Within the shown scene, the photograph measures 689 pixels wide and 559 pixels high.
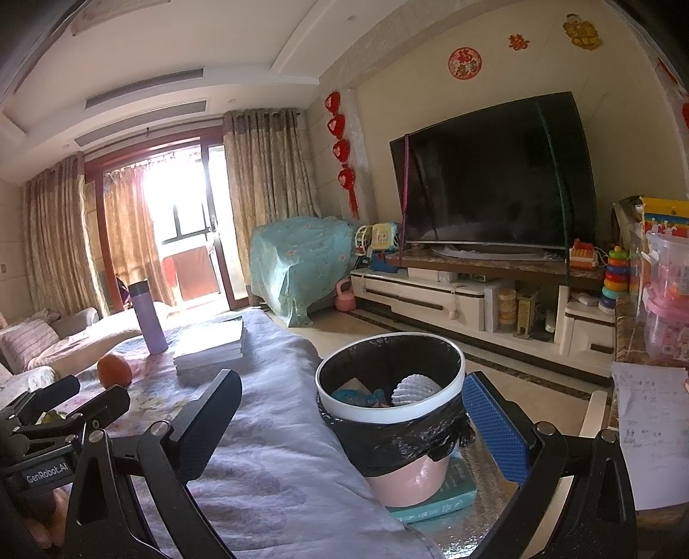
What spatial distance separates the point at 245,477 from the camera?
19.2 cm

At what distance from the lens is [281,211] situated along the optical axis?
8.321 ft

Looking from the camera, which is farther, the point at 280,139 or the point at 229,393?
the point at 280,139

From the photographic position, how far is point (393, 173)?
1748mm

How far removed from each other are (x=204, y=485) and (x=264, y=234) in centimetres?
224.8

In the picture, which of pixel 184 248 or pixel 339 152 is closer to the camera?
pixel 339 152

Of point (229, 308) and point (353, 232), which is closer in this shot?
point (353, 232)

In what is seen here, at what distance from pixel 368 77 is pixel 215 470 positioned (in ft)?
7.562

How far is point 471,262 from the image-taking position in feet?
3.666

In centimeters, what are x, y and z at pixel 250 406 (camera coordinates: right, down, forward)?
(-12.8, 14.2, 30.3)

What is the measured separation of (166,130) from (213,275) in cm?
203.7

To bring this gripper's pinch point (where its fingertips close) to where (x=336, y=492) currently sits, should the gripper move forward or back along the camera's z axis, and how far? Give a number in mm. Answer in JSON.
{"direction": "forward", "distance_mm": 47}

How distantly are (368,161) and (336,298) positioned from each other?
3.715 feet

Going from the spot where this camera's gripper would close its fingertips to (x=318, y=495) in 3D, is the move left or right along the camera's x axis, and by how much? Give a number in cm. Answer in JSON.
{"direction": "left", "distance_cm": 2.7}

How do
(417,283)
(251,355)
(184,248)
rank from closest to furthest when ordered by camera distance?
1. (251,355)
2. (417,283)
3. (184,248)

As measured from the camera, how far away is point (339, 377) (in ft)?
1.199

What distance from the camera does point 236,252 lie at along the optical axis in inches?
96.88

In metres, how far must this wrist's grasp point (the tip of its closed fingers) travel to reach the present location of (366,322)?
1.623

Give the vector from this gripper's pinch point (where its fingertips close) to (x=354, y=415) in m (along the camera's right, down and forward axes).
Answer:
(0.003, 0.085, 0.122)

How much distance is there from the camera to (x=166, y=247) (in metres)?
2.929

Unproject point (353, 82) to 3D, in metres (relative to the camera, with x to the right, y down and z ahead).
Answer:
(0.023, -1.696, 1.611)

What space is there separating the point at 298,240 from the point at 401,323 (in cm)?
104.4

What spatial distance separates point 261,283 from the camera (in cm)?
228.3

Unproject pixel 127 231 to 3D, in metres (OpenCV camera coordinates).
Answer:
(-2.886, -0.826, 2.471)

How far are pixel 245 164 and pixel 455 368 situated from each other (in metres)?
2.619

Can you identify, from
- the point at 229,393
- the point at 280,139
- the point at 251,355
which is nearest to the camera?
the point at 229,393

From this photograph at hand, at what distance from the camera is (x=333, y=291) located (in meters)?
2.039
